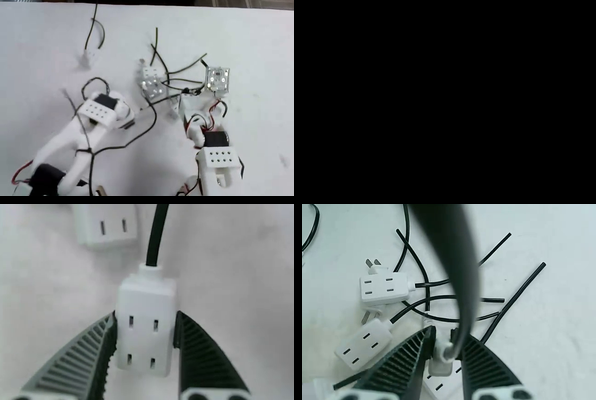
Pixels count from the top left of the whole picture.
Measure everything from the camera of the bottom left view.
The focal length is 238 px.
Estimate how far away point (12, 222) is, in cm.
15.8
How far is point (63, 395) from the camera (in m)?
0.074
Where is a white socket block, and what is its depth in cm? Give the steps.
Position in the image: (145, 299)
Edges: (138, 371), (152, 267)
Size in pixels = sqrt((152 - 138)**2 + (371 - 267)**2) = 105 px
True size ~ 5.1 cm
Distance = focal length * true size / size in pixels = 238 * 5.1 / 105 = 11.6 cm
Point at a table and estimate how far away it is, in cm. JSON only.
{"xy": [243, 230], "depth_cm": 13.4}
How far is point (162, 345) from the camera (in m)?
0.110
